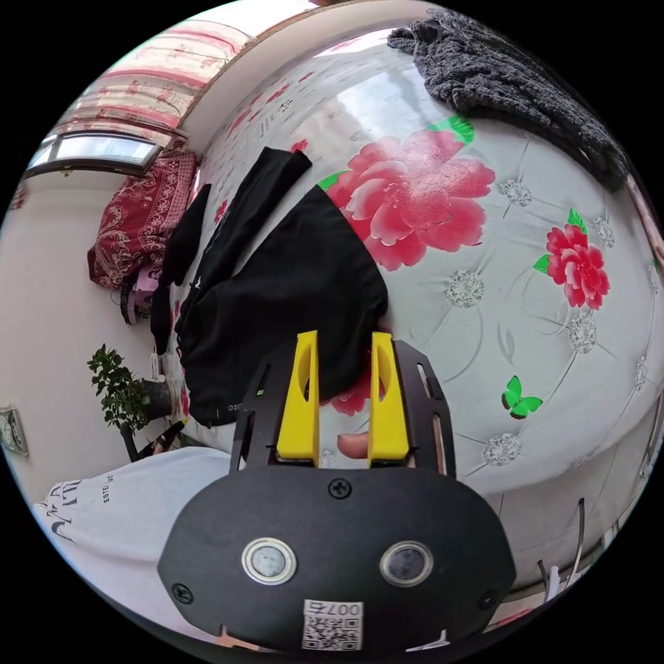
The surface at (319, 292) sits 8.3 in from the camera.
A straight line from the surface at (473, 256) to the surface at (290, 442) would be 7.0 in long.
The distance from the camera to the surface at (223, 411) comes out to 13.4 in.
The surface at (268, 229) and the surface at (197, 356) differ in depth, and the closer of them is the surface at (268, 229).
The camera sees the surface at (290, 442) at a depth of 2.4 in.
